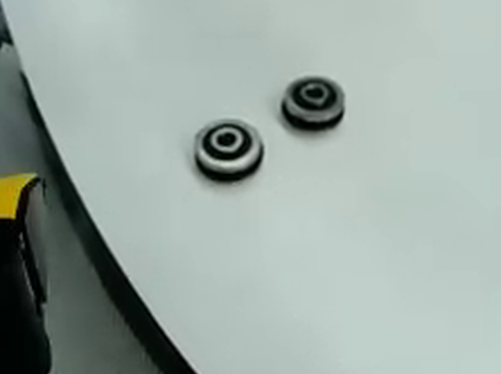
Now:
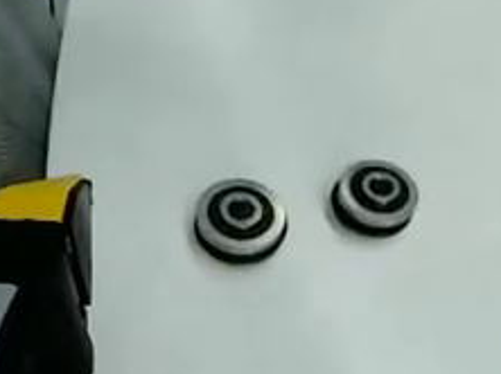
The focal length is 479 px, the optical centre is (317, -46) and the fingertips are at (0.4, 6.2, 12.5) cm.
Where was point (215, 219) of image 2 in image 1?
[210, 151]
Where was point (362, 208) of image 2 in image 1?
[306, 111]
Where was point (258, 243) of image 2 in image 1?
[246, 160]
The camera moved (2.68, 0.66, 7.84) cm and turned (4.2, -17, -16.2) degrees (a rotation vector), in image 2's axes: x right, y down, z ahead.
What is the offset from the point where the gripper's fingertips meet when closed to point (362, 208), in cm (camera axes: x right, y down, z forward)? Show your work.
In image 1: (306, 111)
Lens distortion: too large to triangulate
Depth ≈ 20.9 cm
Right of the camera ≈ 2.2 cm
Down from the camera ≈ 12.4 cm
From the fingertips = (right, down, depth) − fingertips = (2.2, 12.4, 20.9) − (0.4, 6.2, 12.5) = (1.8, 6.2, 8.4) cm
Between the fingers? no
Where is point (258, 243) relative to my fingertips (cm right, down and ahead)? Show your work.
In image 1: (246, 160)
Lens distortion: large, but it mostly cancels out here
With the camera's turn undone = (246, 160) rotated by (-4.2, 17, 16.2) degrees = (326, 190)
Parallax in x = 326 − 258 = 68 px
Pixels from centre = 326 − 317 = 9 px
Depth = (focal length × move right − pixels from centre × move ahead) / parallax = (479 × 2.68 − 9 × 7.84) / 68 = (1283.72 − 70.56) / 68 = 1213.16 / 68 = 17.8 cm
Right of the camera ≈ -2.5 cm
Down from the camera ≈ 12.4 cm
From the fingertips = (right, down, depth) − fingertips = (-2.5, 12.4, 17.8) − (0.4, 6.2, 12.5) = (-2.9, 6.2, 5.3) cm
Between the fingers? no
